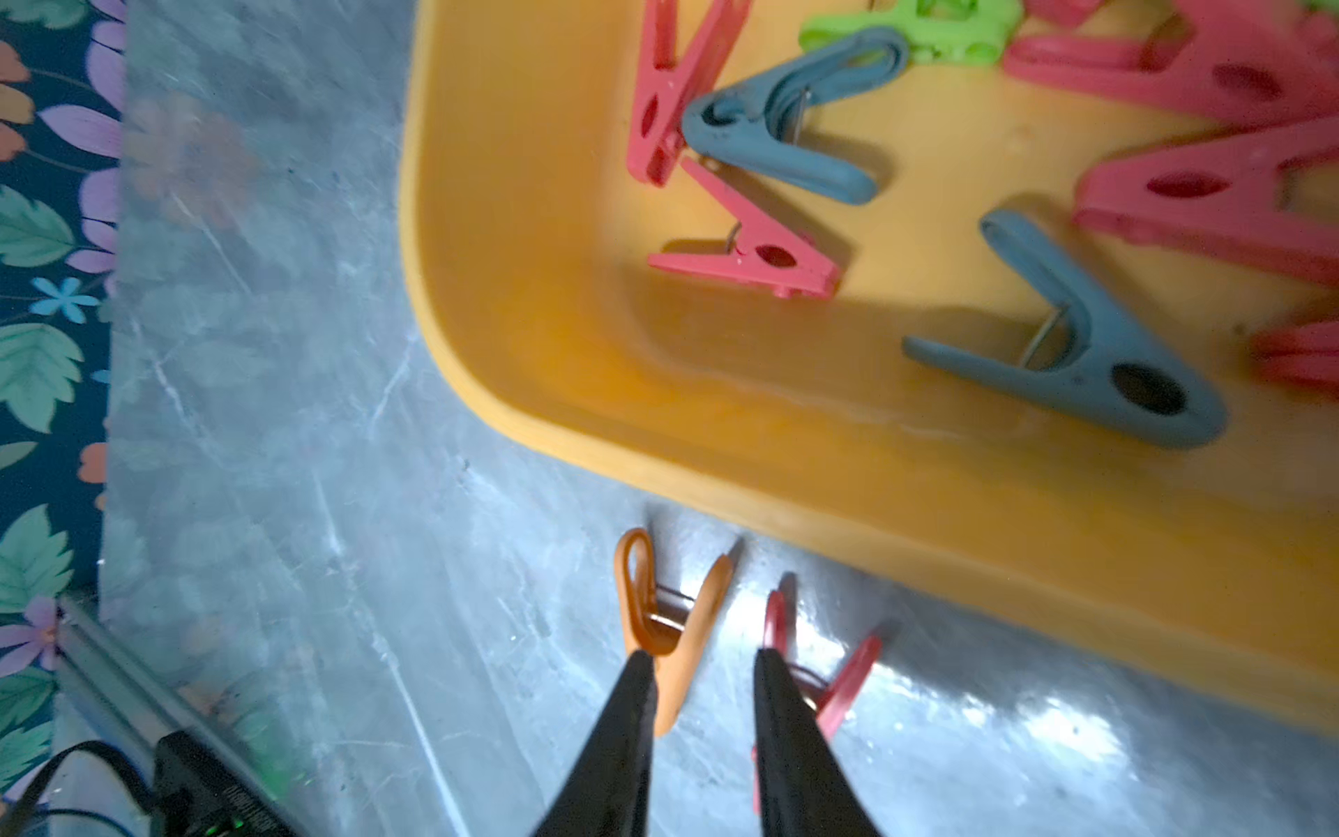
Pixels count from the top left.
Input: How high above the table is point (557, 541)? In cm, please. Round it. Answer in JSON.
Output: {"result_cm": 0}
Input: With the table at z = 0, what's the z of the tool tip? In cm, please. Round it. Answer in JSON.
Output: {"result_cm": 5}
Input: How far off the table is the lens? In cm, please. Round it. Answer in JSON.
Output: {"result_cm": 13}
